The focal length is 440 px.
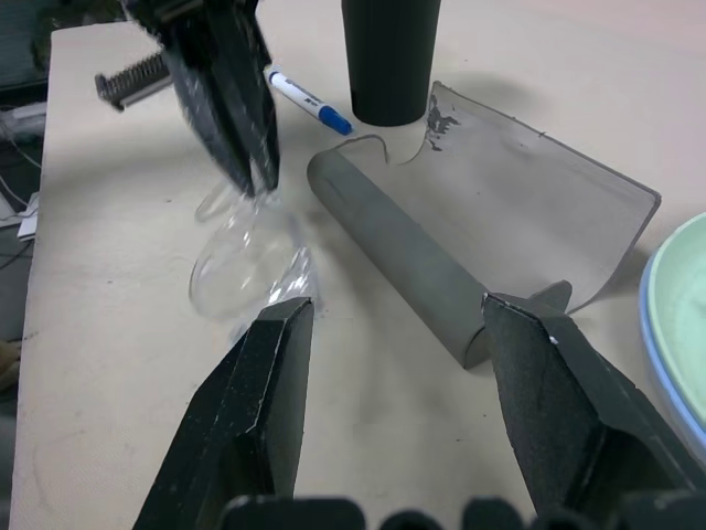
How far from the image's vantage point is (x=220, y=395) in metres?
0.07

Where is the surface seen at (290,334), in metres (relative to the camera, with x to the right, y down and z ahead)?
(-0.010, 0.012, 0.079)

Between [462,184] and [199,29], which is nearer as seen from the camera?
[199,29]

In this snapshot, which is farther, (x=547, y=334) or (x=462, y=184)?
(x=462, y=184)

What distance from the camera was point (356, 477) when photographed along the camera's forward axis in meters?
0.14

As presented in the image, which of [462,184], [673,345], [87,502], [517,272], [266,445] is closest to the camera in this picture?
[266,445]

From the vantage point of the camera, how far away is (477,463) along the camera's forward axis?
14.6 cm

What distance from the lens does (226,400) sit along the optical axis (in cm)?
6.6

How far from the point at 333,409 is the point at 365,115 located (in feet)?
0.73

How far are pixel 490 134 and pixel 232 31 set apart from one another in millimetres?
135

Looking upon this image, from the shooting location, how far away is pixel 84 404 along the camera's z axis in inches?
6.70

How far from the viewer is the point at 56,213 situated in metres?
0.26

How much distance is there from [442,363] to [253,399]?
0.12m

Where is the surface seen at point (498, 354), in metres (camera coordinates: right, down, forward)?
(0.033, 0.020, 0.097)

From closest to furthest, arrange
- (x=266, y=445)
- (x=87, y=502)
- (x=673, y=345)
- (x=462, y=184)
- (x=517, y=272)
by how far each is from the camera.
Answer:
(x=266, y=445) → (x=87, y=502) → (x=673, y=345) → (x=517, y=272) → (x=462, y=184)

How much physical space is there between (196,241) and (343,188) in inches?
3.32

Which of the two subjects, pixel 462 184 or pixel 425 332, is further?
pixel 462 184

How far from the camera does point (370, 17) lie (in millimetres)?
259

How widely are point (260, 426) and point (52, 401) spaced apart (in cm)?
15.5

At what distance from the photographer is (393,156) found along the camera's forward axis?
28.3cm

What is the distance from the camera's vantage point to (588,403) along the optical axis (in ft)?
0.20

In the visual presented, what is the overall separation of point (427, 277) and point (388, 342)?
0.104 feet

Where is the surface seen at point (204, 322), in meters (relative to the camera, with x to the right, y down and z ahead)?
(-0.064, 0.025, 0.195)
